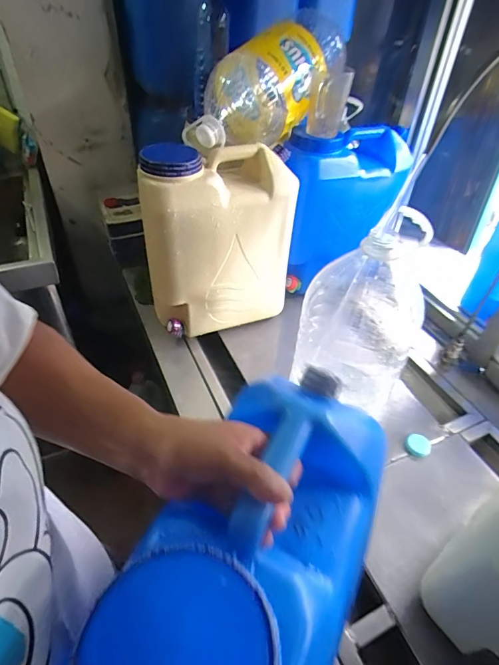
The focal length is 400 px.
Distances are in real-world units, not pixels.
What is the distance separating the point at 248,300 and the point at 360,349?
39.2cm

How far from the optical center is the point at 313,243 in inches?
40.58

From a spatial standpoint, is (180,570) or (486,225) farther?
(486,225)

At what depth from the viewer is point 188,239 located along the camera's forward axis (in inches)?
30.98

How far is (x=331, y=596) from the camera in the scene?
1.014ft

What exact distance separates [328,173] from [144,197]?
40.6 cm

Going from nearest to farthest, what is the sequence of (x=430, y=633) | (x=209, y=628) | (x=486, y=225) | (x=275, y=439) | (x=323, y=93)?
(x=209, y=628) → (x=275, y=439) → (x=430, y=633) → (x=323, y=93) → (x=486, y=225)

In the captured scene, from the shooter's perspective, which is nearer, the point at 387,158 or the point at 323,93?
the point at 323,93

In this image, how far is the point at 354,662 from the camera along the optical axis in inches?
21.27

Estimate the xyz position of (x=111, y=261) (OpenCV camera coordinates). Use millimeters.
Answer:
(-408, -212, 1180)

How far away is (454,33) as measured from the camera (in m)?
1.139

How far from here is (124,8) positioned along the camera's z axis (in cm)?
88.9

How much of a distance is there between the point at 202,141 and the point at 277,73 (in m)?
0.196

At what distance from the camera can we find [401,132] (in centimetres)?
95.2

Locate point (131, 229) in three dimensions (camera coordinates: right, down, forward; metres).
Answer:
(-0.329, -0.287, 1.113)

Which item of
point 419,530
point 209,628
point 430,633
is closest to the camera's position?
point 209,628

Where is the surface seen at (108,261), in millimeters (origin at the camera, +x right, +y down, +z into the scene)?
(-422, -213, 1190)

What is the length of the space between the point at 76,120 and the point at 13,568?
1.107 meters

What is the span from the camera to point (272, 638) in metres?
0.234

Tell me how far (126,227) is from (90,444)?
35.26 inches

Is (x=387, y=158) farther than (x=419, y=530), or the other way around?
(x=387, y=158)

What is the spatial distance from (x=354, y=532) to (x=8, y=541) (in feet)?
0.872

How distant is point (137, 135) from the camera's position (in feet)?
3.575
